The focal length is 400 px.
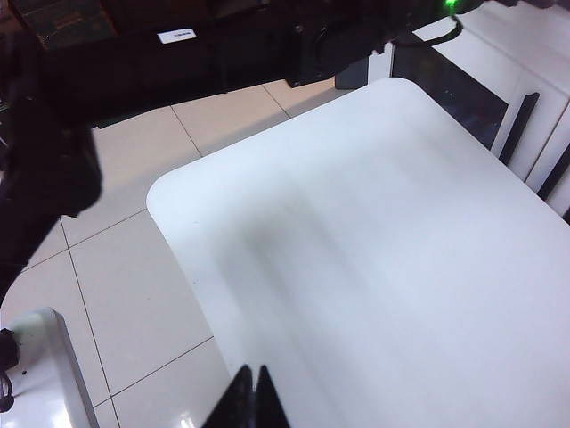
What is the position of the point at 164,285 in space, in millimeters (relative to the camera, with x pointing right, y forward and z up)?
(-431, 1392, -251)

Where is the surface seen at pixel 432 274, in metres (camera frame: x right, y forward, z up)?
(0.172, 0.490, -0.074)

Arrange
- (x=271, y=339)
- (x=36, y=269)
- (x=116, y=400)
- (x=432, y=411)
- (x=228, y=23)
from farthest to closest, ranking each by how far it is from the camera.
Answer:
1. (x=36, y=269)
2. (x=116, y=400)
3. (x=271, y=339)
4. (x=432, y=411)
5. (x=228, y=23)

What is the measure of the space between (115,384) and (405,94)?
3.802 feet

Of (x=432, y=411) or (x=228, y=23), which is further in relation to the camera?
(x=432, y=411)

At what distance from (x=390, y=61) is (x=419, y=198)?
0.350m

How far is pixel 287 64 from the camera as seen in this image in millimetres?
347

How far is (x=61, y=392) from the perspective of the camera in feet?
1.643

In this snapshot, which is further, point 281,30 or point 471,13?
point 471,13

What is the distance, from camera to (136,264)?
4.772ft

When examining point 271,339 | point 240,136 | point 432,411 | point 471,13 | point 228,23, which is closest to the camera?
point 228,23

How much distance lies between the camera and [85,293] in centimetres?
141.4

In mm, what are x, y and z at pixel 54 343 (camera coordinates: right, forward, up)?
(-313, 541, -174)

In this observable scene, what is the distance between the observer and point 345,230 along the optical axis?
537mm

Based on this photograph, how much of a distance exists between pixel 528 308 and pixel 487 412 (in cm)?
12.7

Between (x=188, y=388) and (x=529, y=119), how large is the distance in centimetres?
110.3

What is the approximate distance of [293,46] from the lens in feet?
1.100

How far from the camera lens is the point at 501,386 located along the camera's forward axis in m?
0.415

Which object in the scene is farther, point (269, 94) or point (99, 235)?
point (269, 94)

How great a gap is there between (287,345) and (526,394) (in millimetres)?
250

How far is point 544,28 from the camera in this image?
46.0 centimetres

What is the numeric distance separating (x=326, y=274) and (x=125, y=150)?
1530 millimetres

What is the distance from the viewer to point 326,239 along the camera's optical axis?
533 mm
